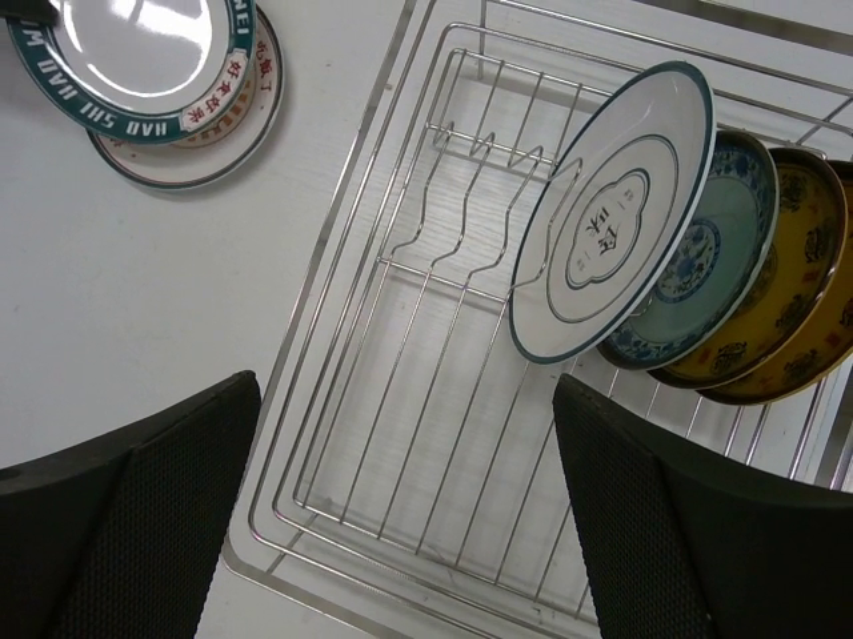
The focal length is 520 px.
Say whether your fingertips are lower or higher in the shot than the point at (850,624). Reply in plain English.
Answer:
In the shot, the fingertips appear higher than the point at (850,624).
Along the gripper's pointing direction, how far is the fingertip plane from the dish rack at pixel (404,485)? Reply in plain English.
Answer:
Along the tool axis, the dish rack at pixel (404,485) sits beyond the tool tip by 3.1 inches.
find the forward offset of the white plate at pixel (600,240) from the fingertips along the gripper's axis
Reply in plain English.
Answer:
For the fingertips to be even with the white plate at pixel (600,240), the arm must advance 6.0 inches.
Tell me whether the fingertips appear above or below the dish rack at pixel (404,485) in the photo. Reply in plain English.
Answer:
The fingertips appear above the dish rack at pixel (404,485) in the photo.
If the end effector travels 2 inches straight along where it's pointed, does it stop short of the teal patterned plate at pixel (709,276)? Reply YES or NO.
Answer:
YES.
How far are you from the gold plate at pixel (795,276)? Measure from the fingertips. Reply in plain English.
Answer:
Distance from the fingertips to the gold plate at pixel (795,276): 9.5 inches.
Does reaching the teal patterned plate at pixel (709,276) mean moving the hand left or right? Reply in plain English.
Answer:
To line up with the teal patterned plate at pixel (709,276), the gripper must shift right.
